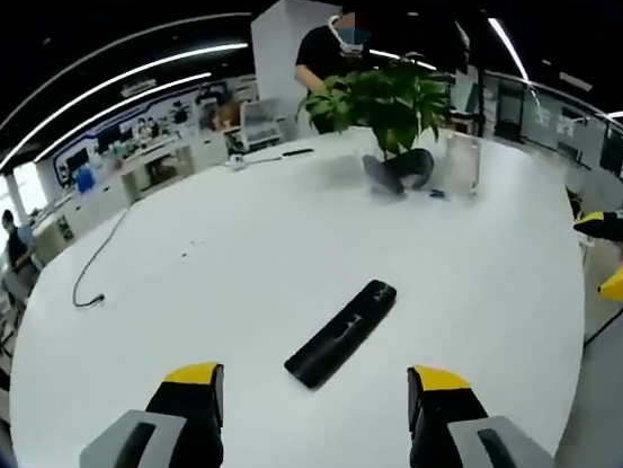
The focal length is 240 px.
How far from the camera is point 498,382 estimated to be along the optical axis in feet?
0.486

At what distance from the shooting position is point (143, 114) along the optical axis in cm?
308.8

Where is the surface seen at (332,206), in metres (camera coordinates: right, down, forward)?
(0.042, -0.054, 0.473)

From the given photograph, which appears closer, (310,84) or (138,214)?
(138,214)

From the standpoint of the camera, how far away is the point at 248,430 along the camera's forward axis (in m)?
0.157

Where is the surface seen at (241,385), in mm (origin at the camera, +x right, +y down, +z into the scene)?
(-72, 150, 198)

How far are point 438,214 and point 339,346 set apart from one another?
1.080ft

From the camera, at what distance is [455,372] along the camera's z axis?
174mm

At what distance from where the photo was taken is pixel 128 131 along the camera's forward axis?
9.988ft

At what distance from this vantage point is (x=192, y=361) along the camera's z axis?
22.1 centimetres

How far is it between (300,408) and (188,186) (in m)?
0.774

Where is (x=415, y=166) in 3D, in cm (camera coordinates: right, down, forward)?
(23.7, -15.8, 49.8)

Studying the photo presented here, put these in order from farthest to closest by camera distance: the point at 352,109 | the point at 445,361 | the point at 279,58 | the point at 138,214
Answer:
the point at 279,58 > the point at 138,214 > the point at 352,109 > the point at 445,361

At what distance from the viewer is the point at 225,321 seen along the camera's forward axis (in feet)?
0.879

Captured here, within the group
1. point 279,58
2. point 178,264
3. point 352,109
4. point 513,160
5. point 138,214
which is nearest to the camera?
point 178,264

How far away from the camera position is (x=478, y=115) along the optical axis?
3.868ft

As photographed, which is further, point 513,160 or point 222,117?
point 222,117

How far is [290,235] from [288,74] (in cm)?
271.2

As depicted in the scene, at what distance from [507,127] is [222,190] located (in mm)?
5768

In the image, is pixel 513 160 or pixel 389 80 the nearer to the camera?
pixel 389 80

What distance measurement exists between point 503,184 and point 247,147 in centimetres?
238.5

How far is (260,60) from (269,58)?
0.253 meters

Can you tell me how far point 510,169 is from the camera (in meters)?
0.620
